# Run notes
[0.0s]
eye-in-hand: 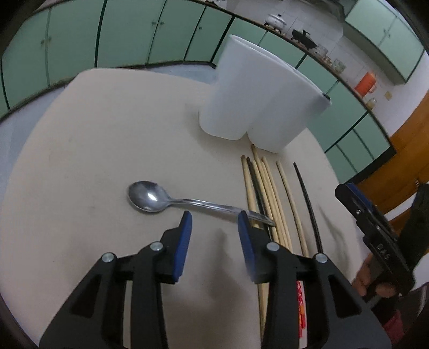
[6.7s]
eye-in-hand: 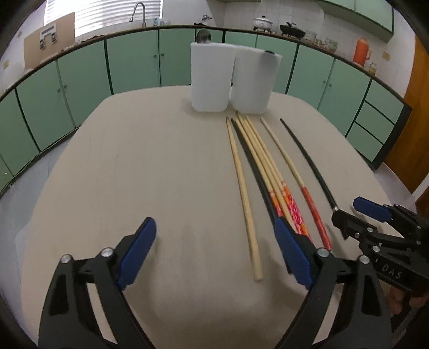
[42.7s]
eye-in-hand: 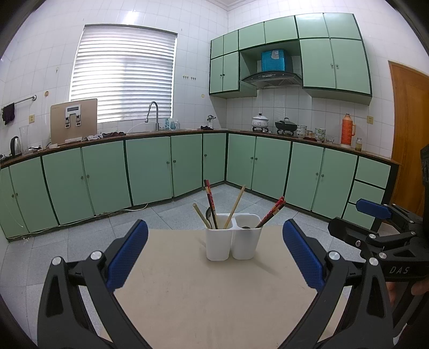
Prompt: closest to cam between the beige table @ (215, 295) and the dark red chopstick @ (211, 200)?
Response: The beige table, by the look of it.

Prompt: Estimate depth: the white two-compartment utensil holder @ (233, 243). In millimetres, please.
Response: Maybe 414 mm.

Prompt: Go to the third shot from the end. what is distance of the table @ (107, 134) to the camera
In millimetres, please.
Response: Approximately 138 mm.

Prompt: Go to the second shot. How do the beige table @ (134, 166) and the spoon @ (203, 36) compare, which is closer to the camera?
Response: Going with the beige table.

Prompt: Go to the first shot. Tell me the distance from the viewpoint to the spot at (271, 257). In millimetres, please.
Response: Its depth is about 70 mm.

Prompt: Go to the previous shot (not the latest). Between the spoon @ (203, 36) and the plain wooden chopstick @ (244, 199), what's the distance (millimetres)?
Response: Just about 268 mm.

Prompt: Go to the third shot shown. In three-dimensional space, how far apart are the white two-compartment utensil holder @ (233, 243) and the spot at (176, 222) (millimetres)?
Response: Around 1112 mm.

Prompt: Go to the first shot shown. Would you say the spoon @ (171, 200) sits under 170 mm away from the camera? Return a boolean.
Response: True

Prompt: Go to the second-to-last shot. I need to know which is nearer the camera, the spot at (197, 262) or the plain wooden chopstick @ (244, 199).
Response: The spot at (197, 262) is nearer.

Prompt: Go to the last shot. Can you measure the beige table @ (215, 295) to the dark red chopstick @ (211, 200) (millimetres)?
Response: ~248 mm

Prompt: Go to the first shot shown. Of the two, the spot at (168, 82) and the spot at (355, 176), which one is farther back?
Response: The spot at (355, 176) is further.

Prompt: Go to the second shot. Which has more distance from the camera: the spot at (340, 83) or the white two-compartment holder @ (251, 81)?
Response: The spot at (340, 83), I'd say.

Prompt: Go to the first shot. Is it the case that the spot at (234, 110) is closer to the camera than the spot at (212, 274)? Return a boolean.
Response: False

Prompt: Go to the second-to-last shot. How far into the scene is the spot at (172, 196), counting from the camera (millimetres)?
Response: The spot at (172, 196) sits about 153 mm away.

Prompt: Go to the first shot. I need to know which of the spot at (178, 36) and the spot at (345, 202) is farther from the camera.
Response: It's the spot at (178, 36).

